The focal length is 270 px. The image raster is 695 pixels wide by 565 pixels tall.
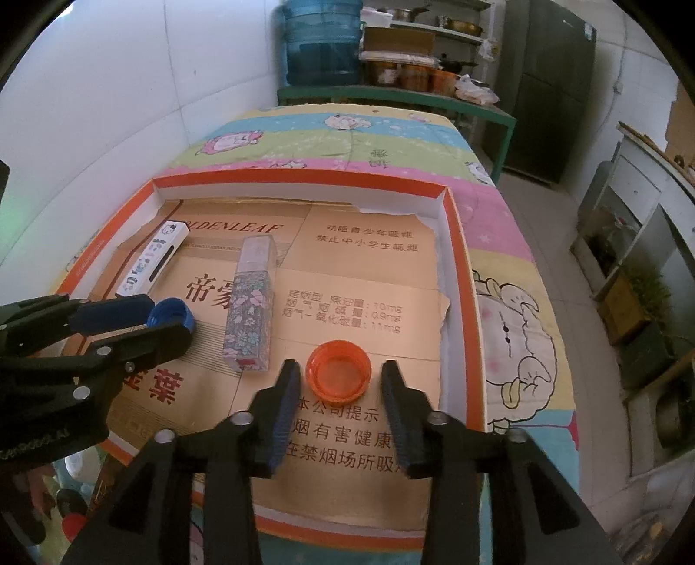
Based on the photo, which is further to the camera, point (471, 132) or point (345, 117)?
point (471, 132)

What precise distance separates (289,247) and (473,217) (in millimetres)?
168

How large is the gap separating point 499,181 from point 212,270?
1.773 metres

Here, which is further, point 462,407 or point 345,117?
point 345,117

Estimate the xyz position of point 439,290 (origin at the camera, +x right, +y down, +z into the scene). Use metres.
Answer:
(0.060, -0.005, 0.160)

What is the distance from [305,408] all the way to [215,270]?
11.0 cm

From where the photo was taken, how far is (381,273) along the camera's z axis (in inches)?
6.65

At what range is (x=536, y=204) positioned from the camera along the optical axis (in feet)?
4.147

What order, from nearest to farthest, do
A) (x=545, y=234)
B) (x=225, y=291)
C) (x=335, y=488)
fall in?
(x=335, y=488) < (x=225, y=291) < (x=545, y=234)

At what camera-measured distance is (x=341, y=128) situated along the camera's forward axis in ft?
1.210

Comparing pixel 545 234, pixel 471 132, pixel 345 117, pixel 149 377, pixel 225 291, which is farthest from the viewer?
pixel 471 132

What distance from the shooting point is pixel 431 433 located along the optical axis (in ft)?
0.237

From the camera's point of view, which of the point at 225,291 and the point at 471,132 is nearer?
the point at 225,291

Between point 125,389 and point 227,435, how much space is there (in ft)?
0.364

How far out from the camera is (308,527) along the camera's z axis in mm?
80

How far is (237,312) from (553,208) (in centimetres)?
188.8

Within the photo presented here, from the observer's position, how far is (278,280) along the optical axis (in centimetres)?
16.1

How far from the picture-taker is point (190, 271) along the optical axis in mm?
168

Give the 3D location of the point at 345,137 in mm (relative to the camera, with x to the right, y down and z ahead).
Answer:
(4, -232, 339)

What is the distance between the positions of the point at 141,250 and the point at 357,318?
195 mm

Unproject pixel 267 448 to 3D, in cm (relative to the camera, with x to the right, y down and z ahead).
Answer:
(-2.2, 4.3, 6.7)

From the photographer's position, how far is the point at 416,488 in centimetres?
9.6

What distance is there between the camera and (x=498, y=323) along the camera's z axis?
151mm
